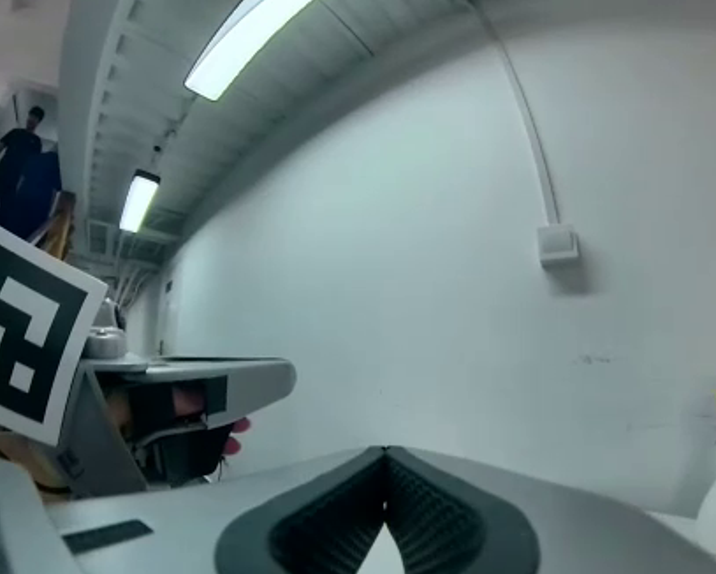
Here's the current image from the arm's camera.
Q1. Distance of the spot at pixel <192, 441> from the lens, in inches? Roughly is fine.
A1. Approx. 5 in.

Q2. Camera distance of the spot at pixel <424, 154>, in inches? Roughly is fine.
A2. Approx. 33 in.

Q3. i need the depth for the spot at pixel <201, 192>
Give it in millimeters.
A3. Approx. 2381 mm.

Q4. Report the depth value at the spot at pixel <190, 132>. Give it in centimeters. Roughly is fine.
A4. Approx. 165 cm.

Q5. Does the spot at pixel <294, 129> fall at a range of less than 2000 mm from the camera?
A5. Yes.

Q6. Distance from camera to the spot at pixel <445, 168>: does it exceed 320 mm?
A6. Yes.

